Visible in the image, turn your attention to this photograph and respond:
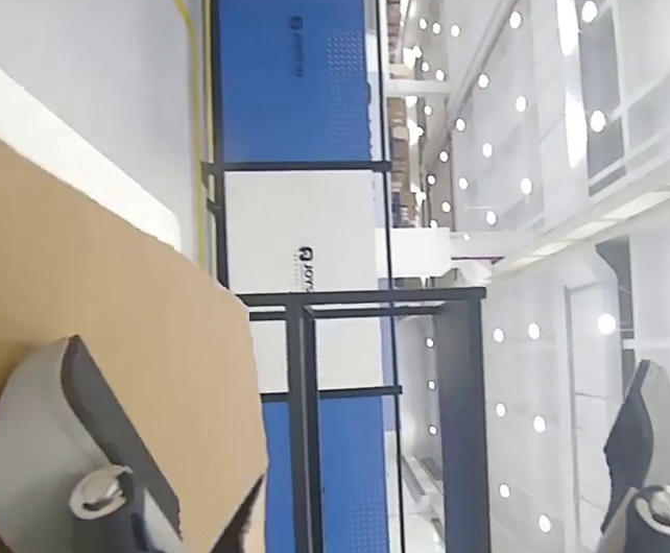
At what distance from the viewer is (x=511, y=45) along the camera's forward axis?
19.209ft

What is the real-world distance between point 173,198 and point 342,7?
172.6 centimetres

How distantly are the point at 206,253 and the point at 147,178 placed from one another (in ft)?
2.641

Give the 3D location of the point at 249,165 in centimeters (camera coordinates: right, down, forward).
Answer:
(-51.5, -67.4, 326.0)

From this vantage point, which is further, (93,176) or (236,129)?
(236,129)

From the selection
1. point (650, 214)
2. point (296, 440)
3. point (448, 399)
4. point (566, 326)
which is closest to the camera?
point (296, 440)

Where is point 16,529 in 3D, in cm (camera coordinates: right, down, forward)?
(-5.4, 4.2, 8.3)

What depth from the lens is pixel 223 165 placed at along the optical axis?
128.34 inches

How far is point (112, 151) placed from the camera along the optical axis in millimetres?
2076

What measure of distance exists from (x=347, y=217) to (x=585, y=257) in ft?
11.564

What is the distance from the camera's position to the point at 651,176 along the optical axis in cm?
435.0

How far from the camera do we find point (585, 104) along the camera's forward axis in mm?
5014

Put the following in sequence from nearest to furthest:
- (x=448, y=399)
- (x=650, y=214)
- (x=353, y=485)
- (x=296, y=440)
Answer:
(x=296, y=440) < (x=448, y=399) < (x=353, y=485) < (x=650, y=214)

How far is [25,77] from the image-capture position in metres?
1.540

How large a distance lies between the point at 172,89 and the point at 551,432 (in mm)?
5230

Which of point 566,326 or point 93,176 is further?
point 566,326

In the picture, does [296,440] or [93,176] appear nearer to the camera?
[93,176]

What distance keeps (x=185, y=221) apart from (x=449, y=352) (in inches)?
84.36

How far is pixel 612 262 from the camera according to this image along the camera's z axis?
5150mm

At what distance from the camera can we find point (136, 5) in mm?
2386

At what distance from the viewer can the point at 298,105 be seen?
3.310 m

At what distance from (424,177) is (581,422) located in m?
3.417

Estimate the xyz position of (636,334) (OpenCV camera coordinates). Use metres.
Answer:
(3.067, 0.562, 4.733)
